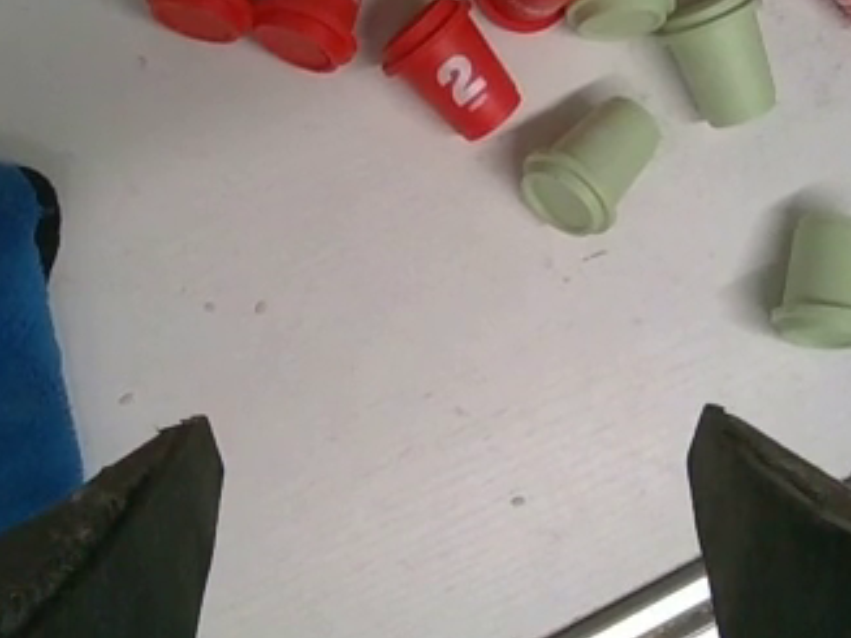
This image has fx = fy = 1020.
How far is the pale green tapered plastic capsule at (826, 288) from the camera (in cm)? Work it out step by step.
Real span ≈ 4.8 cm
Endpoints: (826, 212), (826, 347)
Span in pixels = 347 − 212 = 135 px
Depth = focal length × real span ÷ span in pixels = 1020 × 4.8 ÷ 135 = 36.3 cm
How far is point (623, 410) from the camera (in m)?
0.373
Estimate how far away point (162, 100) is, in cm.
34.6
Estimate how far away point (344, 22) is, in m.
0.329
